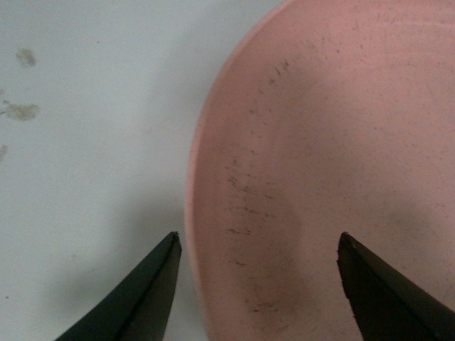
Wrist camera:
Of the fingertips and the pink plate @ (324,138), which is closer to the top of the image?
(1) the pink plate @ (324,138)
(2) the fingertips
1
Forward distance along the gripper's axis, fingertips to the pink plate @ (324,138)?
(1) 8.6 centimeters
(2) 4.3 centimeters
2
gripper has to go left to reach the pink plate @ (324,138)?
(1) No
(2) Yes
1
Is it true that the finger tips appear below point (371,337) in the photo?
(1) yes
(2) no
2
